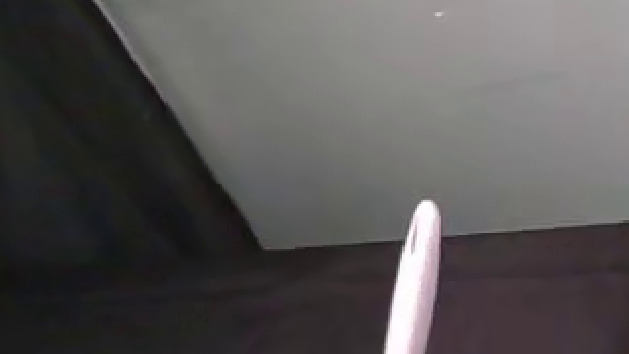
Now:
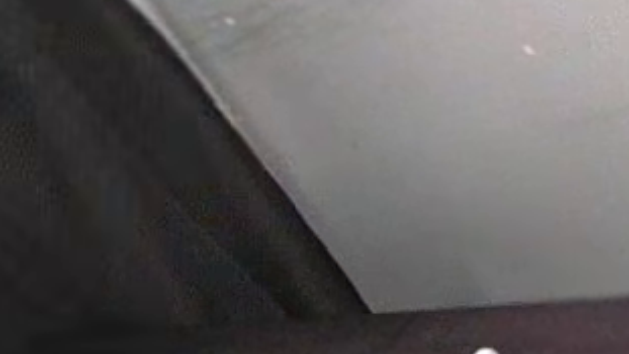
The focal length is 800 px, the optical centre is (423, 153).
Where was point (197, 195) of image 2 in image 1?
[103, 141]
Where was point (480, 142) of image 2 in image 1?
[387, 101]
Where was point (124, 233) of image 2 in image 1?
[25, 176]
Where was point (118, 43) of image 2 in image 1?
out of view
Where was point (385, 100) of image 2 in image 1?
[297, 55]
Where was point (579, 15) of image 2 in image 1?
out of view
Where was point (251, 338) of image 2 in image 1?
[160, 271]
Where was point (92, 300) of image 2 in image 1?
out of view
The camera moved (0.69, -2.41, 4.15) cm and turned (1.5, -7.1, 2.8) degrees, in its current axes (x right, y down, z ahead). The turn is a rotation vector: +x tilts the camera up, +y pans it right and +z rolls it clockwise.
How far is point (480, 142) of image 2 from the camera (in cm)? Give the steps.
Same point in image 1: (387, 101)
Lens distortion: small
Corrected for the turn = (387, 101) rotated by (-1.5, 7.1, -2.8) degrees = (484, 121)
Parallax in y = 121 − 142 = -21 px
Pixels from centre = 121 − 153 = -32 px
Depth = (focal length × move down − pixels from centre × move ahead) ÷ parallax = (800 × (-2.41) − (-32) × 4.15) ÷ (-21) = (-1928 − (-132.8)) ÷ (-21) = -1795.2 ÷ (-21) = 85.5 cm
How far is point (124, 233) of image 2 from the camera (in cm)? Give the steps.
Same point in image 1: (25, 176)
Lens distortion: small
Corrected for the turn = (25, 176) rotated by (-1.5, 7.1, -2.8) degrees = (144, 211)
Parallax in y = 211 − 233 = -22 px
Pixels from centre = 211 − 153 = 58 px
Depth = (focal length × move down − pixels from centre × move ahead) ÷ parallax = (800 × (-2.41) − 58 × 4.15) ÷ (-22) = (-1928 − 240.7) ÷ (-22) = -2168.7 ÷ (-22) = 98.6 cm
